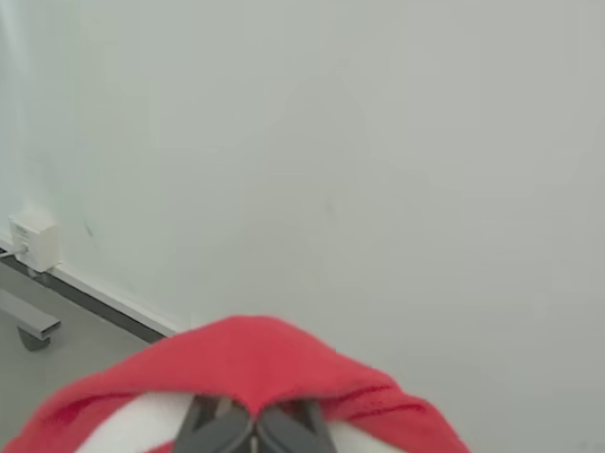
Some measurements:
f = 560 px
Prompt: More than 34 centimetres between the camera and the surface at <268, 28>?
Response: yes

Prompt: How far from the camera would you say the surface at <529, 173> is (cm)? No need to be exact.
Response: Estimated at 57 centimetres.

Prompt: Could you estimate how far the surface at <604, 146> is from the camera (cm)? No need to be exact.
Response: Its depth is about 53 centimetres.

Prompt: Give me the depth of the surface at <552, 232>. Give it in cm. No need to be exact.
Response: I'd estimate 58 centimetres.

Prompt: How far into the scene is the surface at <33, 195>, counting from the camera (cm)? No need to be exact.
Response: Depth: 105 centimetres.

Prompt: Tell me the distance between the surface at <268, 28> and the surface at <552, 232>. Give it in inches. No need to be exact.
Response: They're about 15 inches apart.

